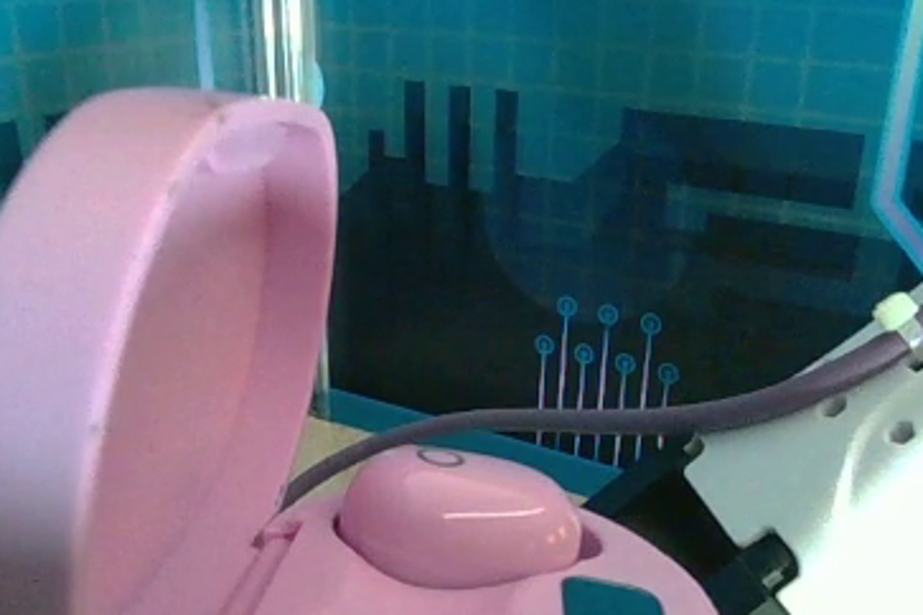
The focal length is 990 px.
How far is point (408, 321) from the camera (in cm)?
91.4
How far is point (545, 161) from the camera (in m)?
0.788
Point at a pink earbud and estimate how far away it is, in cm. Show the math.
Position in the image: (443, 519)
Edges: (341, 504), (580, 539)
Apparent size = √((580 - 341)² + (539 - 504)²) = 242 px
Real size ≈ 2.0 cm
Distance from the camera = focal length × real size / apparent size = 990 × 2.0 / 242 = 8.2 cm
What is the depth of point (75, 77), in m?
0.708
